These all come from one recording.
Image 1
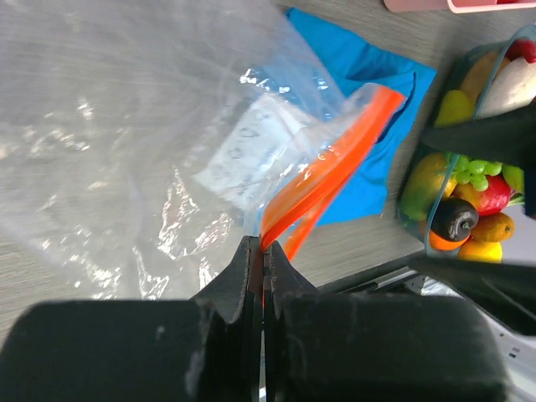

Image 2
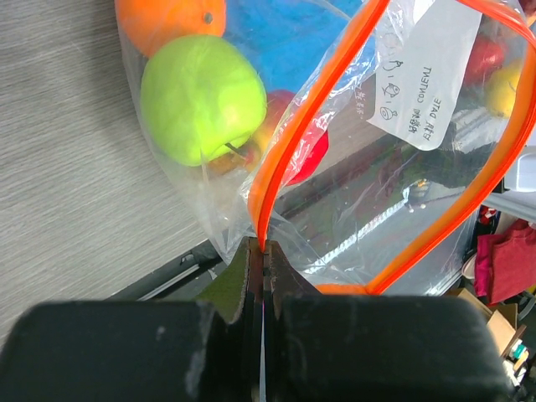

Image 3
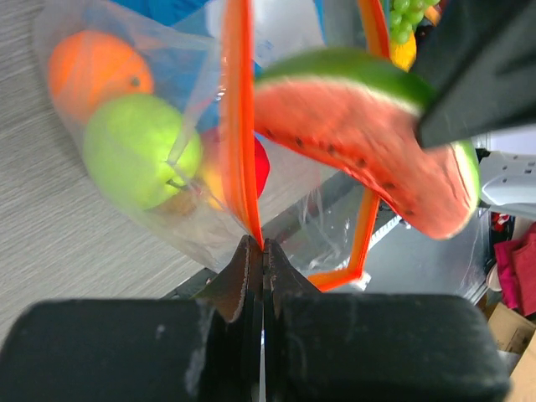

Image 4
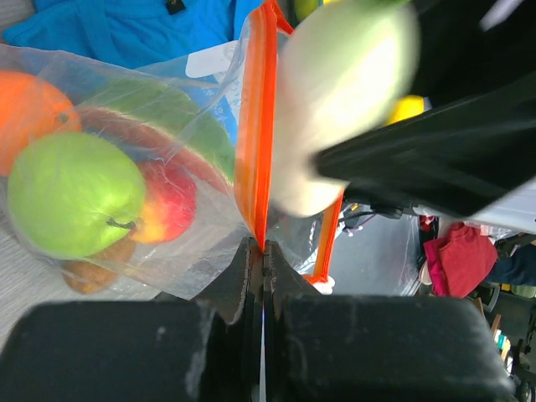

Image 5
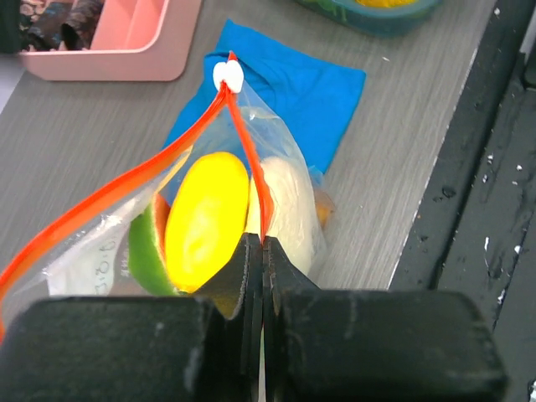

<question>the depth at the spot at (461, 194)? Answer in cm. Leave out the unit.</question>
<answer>36.2</answer>
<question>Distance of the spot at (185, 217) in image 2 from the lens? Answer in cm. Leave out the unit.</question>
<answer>35.7</answer>
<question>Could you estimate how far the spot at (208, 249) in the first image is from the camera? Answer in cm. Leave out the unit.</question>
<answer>34.3</answer>
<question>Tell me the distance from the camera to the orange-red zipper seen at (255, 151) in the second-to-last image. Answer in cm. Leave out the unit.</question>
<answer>12.5</answer>
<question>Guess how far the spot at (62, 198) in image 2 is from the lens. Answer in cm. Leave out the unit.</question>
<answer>27.8</answer>
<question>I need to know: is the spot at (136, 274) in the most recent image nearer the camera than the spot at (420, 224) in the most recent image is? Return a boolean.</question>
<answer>True</answer>
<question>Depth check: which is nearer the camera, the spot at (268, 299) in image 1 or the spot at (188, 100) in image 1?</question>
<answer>spot at (268, 299) in image 1</answer>
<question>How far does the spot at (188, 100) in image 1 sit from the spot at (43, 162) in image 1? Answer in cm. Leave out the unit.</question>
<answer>12.1</answer>
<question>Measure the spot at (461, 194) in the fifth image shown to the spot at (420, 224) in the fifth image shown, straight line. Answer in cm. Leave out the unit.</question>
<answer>5.5</answer>
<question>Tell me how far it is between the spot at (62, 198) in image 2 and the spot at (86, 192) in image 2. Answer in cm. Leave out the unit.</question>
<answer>1.9</answer>
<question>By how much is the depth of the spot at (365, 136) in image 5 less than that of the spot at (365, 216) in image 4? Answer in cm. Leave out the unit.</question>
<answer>31.4</answer>
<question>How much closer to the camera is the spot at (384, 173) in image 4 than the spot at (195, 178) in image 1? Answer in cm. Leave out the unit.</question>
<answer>16.5</answer>
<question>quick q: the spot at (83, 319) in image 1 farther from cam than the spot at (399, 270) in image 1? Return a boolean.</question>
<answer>False</answer>
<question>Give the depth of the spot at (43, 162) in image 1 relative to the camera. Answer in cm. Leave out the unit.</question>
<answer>23.6</answer>
